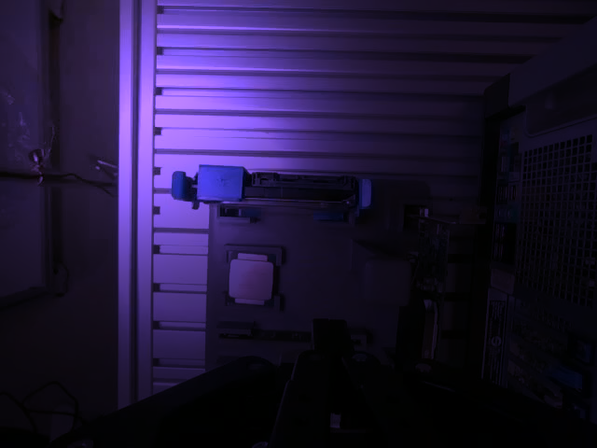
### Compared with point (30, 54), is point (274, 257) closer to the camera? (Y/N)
Y

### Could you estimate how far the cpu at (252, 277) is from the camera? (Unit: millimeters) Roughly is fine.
about 353mm

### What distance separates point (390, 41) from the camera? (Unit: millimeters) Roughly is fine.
about 360mm

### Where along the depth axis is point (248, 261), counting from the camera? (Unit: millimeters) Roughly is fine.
about 353mm

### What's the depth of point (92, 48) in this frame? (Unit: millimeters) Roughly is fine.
about 1156mm

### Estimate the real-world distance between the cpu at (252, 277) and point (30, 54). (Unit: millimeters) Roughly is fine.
about 1157mm

